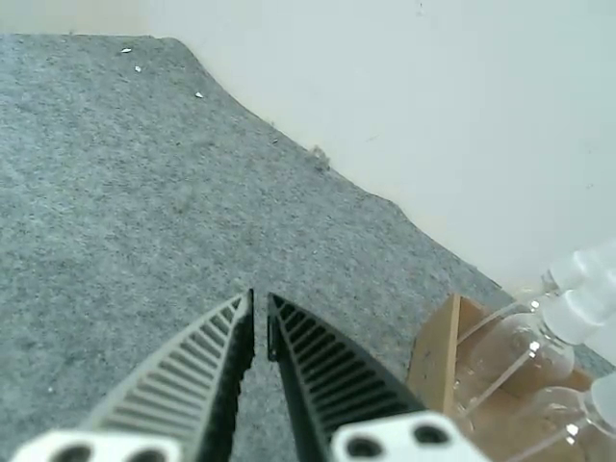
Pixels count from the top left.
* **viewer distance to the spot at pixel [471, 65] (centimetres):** 42
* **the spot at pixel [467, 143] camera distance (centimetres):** 45
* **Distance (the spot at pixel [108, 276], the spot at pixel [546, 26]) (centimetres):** 40
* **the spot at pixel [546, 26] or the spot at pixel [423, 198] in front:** spot at pixel [546, 26]
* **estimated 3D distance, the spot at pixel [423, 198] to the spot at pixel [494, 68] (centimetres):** 15
